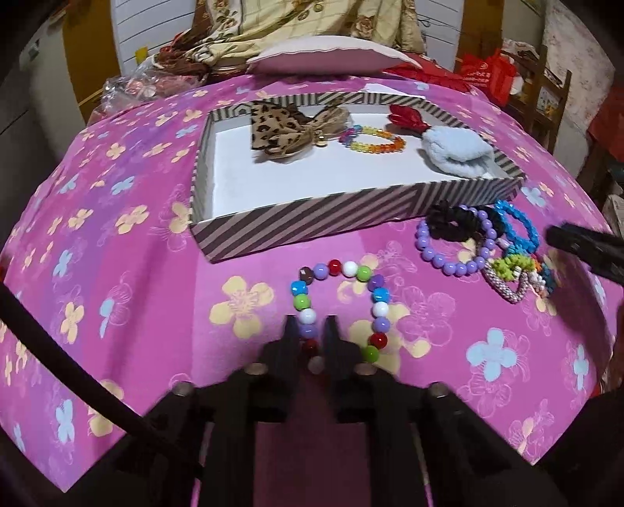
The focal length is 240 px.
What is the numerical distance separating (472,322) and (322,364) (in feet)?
0.33

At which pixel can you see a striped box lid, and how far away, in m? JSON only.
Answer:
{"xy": [332, 220], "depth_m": 0.150}

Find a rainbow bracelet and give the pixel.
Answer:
(372, 138)

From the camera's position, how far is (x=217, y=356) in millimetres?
116

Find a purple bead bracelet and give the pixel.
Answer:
(454,249)

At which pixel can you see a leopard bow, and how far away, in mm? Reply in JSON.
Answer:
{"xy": [290, 127], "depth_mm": 213}

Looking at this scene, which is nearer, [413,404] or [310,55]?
[413,404]

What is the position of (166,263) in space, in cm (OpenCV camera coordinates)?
(-10.4, 0.1, 14.9)

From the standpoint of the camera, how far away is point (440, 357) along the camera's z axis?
11.4 centimetres

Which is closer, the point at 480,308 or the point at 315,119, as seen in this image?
the point at 480,308

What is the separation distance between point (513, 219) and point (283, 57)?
49.7 centimetres

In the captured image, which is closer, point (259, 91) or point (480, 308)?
point (480, 308)

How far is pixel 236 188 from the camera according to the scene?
0.19 metres

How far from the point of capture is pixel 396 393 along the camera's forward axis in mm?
65

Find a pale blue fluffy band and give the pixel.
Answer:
(456, 149)

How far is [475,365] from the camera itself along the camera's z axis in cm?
10.9

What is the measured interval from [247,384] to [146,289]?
0.365ft

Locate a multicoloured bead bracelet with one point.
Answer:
(343, 300)

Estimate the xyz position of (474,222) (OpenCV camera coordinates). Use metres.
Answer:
(0.125, -0.031, 0.152)

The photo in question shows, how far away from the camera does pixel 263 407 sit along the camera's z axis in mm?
66

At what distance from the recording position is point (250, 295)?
0.14m

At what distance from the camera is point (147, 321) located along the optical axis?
0.404 ft

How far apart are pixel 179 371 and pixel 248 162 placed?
195 millimetres
